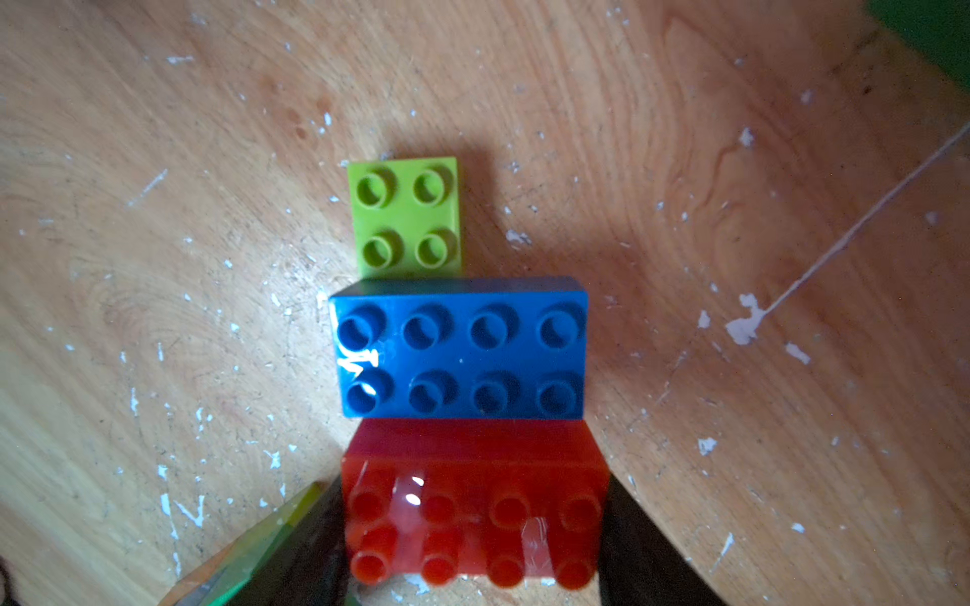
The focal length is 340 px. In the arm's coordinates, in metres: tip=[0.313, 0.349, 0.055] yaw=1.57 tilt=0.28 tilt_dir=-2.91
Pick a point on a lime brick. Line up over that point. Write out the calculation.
Lime brick: pixel (403, 214)
Going straight down, the gripper lands at: (478, 491)
Error right in the picture ≈ -0.022 m
Error up in the picture ≈ 0.071 m
Picture right, in the arm's axes = (cos(yaw), sin(yaw)) = (cos(1.57), sin(1.57)) = (0.001, 1.000)
Picture up, in the arm's axes = (-sin(yaw), cos(yaw)) = (-1.000, 0.001)
Move = error right · picture right + error up · picture up = -0.022 · (0.001, 1.000) + 0.071 · (-1.000, 0.001) = (-0.071, -0.022) m
New position = tip + move = (0.313, 0.349) + (-0.071, -0.022) = (0.242, 0.327) m
Distance to move = √((-0.071)² + (-0.022)²) = 0.074 m
Lined up before the move (within 0.02 m)? 0.074 ≥ 0.02, so no
